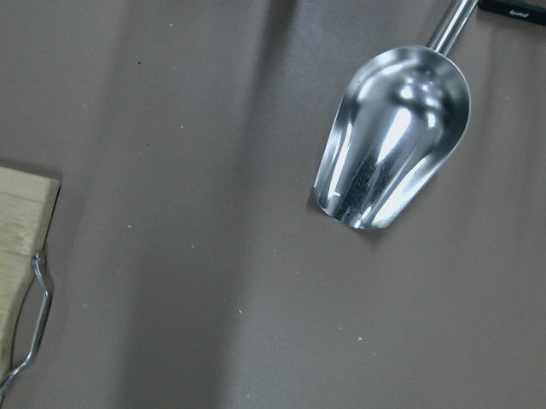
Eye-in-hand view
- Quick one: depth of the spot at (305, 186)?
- That's 34.1 cm.
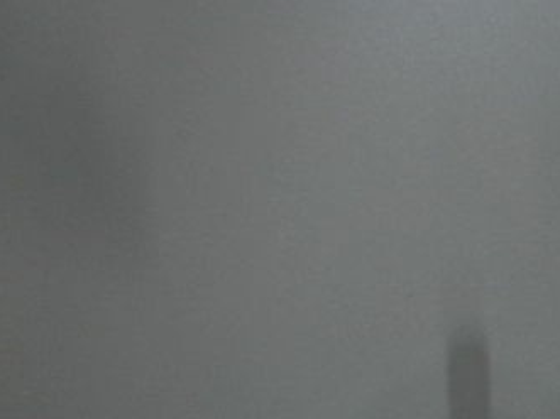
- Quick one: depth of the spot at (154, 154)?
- That's 29.9 cm.
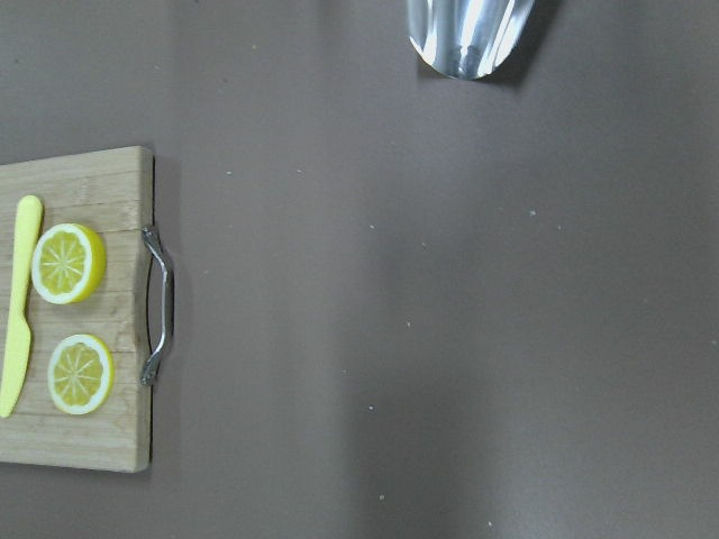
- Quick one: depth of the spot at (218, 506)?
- That's 36.5 cm.
